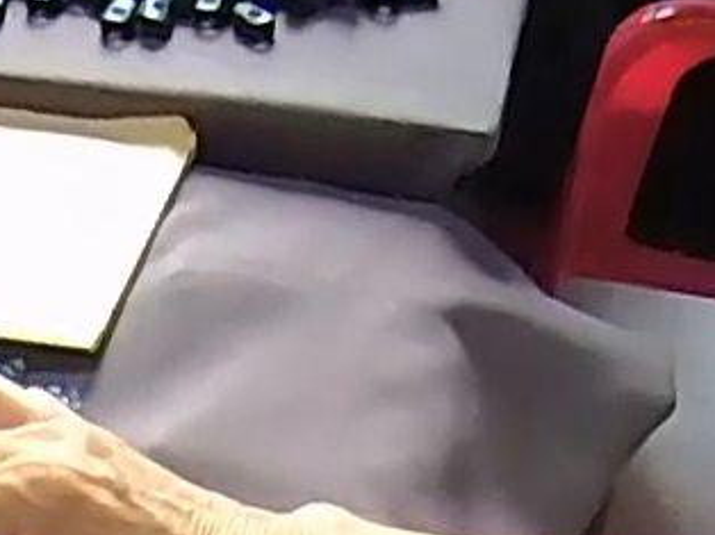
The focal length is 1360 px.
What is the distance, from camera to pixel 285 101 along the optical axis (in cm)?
58.4

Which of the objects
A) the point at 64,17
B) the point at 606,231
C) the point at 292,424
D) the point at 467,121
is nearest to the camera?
the point at 292,424

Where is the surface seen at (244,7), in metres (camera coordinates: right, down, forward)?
(-0.053, -0.122, 0.638)

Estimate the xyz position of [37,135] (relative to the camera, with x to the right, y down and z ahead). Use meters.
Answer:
(-0.138, -0.057, 0.578)

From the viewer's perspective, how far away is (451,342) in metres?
0.519

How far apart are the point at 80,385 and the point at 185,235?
0.285ft

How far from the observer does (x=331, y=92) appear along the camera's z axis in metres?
0.587

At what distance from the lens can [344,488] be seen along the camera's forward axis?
0.448 m

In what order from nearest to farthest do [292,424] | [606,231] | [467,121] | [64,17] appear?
[292,424], [467,121], [64,17], [606,231]

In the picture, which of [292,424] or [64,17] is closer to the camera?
[292,424]

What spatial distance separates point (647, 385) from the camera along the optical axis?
56.2 centimetres

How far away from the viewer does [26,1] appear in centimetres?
64.5

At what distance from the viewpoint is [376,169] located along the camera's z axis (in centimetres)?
58.8

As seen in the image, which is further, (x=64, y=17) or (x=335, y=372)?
(x=64, y=17)

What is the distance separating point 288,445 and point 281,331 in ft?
0.188

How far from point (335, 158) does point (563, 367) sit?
0.433ft

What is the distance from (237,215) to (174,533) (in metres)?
0.207

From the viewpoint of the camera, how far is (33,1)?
2.117 feet

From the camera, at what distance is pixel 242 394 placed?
47.3cm

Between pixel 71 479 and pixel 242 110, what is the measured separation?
0.852 ft

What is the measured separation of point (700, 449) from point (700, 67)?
1.695 feet

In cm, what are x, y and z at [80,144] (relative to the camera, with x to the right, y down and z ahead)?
(-11.8, -5.2, 57.1)
